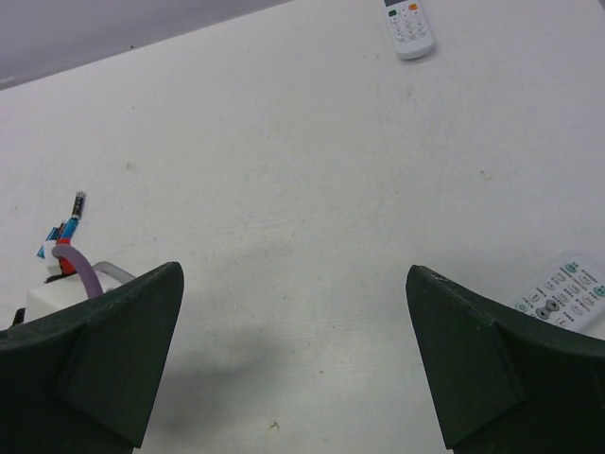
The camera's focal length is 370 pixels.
Query: Estimate the distance between the camera and point (342,151).
Result: 43.2 cm.
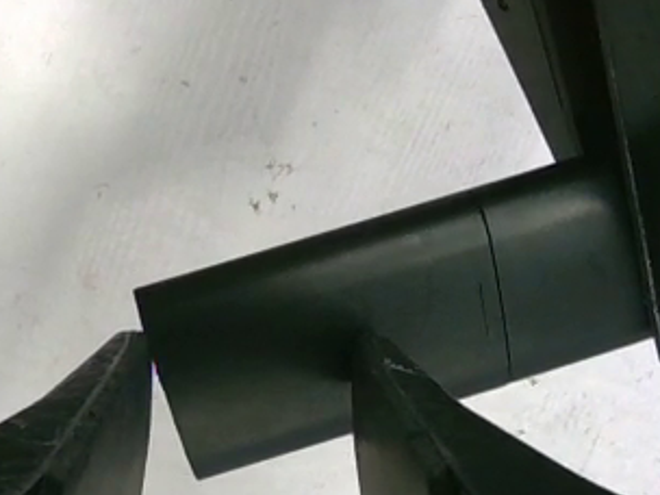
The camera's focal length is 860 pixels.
Query: Estimate the distance between the camera and point (1,85).
Result: 27.8 cm.
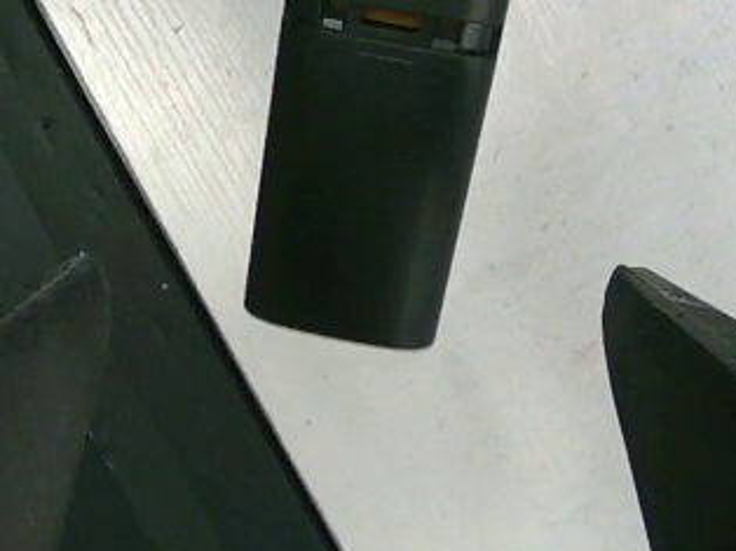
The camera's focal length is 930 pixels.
Query: Estimate the distance between the camera and point (298,146).
Result: 17.0 cm.
